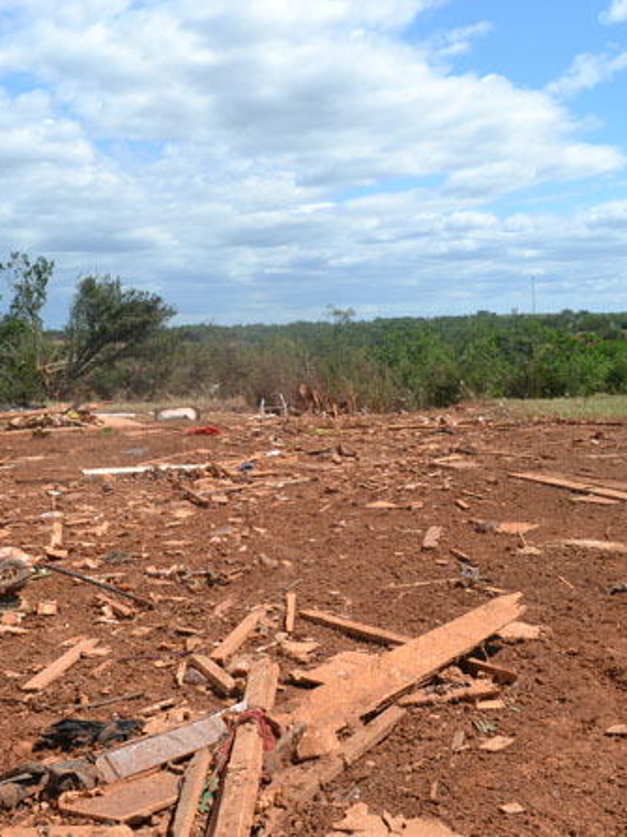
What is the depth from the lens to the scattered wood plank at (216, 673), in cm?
444.3
